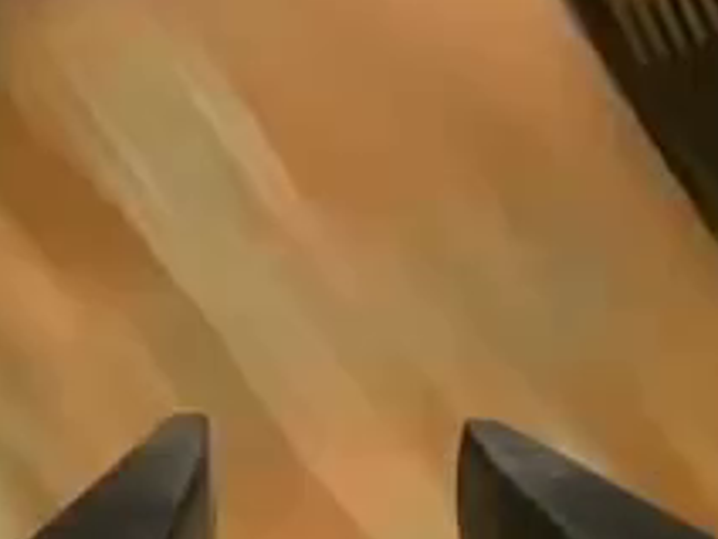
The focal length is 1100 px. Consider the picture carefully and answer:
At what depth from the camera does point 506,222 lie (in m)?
0.336

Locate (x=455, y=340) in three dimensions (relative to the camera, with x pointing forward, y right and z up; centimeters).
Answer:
(31.8, 2.6, -2.0)

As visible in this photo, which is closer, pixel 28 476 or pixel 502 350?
pixel 502 350

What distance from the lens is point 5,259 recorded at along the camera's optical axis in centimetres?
39.2

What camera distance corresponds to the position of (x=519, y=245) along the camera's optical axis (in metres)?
0.330

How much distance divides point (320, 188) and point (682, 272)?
0.118 meters

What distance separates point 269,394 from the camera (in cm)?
32.7

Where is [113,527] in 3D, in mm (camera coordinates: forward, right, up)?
(80, -18, -19)

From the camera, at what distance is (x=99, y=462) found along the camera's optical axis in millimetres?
330

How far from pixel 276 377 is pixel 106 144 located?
0.438 feet

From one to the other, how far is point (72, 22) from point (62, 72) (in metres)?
0.031

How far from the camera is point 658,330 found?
0.302 meters

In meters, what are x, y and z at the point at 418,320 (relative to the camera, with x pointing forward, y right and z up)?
(0.326, 0.016, -0.015)

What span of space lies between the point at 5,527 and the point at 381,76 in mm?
195

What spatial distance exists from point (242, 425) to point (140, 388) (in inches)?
1.54

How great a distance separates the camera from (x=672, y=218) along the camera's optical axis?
0.320 m

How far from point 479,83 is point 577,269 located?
8.3 cm

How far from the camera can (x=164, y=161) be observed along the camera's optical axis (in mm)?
395

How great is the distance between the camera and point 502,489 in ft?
0.301
